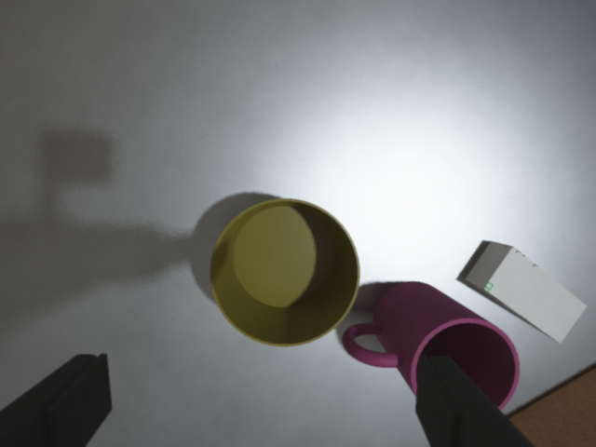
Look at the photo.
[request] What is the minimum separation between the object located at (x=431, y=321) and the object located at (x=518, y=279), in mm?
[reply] 24 millimeters
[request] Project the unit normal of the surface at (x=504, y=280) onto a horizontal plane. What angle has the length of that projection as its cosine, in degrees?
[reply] 73 deg
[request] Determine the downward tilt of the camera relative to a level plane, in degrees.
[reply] 85 deg
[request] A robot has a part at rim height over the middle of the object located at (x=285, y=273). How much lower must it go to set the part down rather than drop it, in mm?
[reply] 68 millimeters
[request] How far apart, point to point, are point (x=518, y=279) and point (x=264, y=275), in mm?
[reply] 215 millimeters
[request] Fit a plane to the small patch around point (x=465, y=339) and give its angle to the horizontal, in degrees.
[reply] 90 deg
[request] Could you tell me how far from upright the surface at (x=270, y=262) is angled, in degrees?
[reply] 90 deg
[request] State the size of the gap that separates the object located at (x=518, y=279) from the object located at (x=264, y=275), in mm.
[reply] 114 millimeters
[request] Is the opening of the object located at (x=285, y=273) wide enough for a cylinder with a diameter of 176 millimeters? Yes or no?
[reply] No
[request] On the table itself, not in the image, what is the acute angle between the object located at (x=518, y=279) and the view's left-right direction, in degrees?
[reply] 33 deg
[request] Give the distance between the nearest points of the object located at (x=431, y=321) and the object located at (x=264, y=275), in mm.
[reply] 19 millimeters
